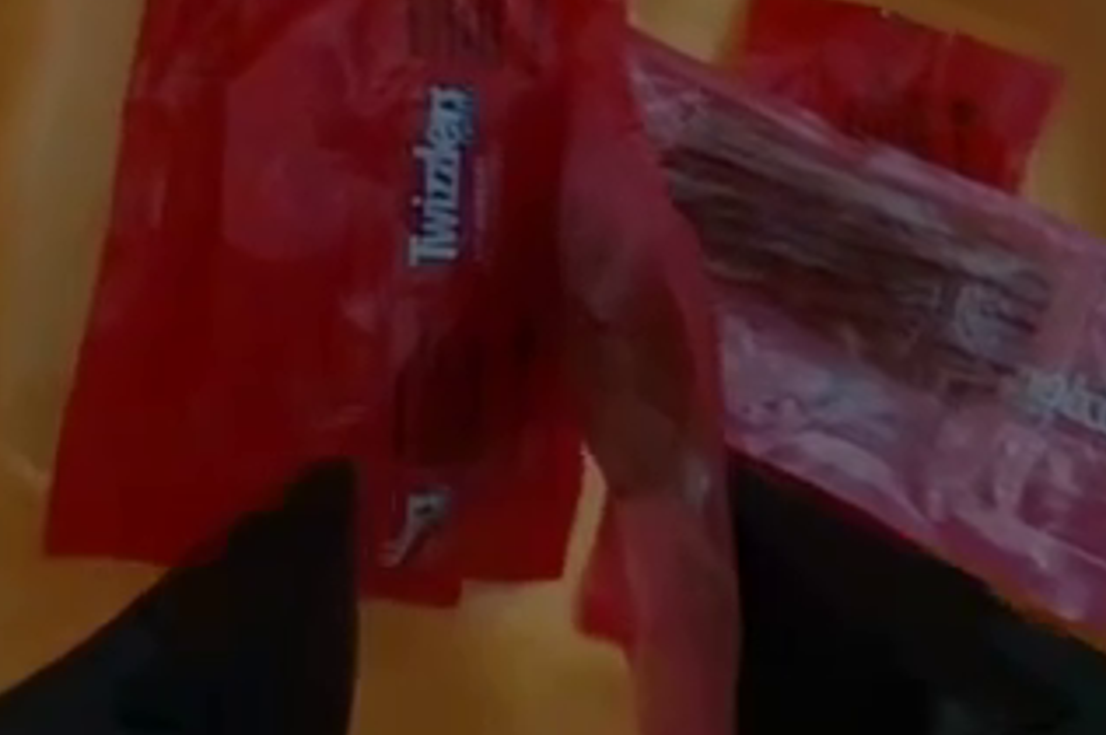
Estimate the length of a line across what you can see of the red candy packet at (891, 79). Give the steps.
Real span ≈ 5.5 cm
Endpoints: (746, 28), (1039, 132)
Span in the image = √((1039 − 746)² + (132 − 28)²) = 311 px
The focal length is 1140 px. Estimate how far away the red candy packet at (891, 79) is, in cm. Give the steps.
Depth = focal length × real span / span in the image = 1140 × 5.5 / 311 = 20.2 cm
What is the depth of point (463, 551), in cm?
17.1
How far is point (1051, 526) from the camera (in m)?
0.168
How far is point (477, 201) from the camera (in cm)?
16.2
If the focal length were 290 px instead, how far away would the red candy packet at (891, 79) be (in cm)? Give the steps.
Depth = focal length × real span / span in the image = 290 × 5.5 / 311 = 5.1 cm
